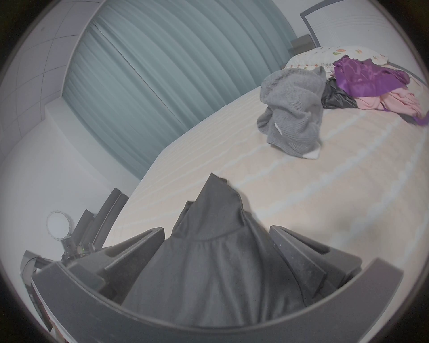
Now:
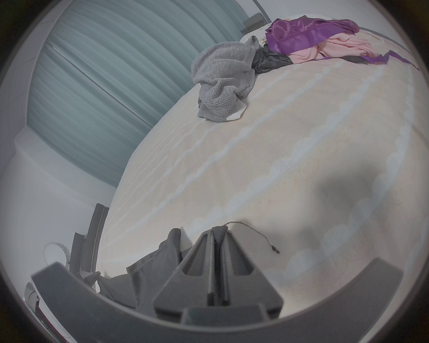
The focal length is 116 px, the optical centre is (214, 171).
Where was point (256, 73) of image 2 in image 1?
[323, 108]
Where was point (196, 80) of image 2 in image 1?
[273, 103]
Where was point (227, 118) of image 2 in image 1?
[303, 155]
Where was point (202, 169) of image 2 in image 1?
[277, 207]
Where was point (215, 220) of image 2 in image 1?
hidden
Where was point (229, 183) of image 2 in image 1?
[311, 231]
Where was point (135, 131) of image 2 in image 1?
[170, 130]
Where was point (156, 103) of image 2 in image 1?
[196, 107]
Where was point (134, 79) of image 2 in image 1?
[178, 79]
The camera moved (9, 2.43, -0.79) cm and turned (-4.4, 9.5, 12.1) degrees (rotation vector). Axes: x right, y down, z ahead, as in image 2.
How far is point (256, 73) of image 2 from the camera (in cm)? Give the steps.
Match in image 1: (323, 108)
Lens distortion: too large to triangulate
Depth ≈ 24.1 cm
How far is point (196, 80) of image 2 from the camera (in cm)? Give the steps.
Match in image 1: (273, 103)
Lens distortion: too large to triangulate
Depth ≈ 21.3 cm
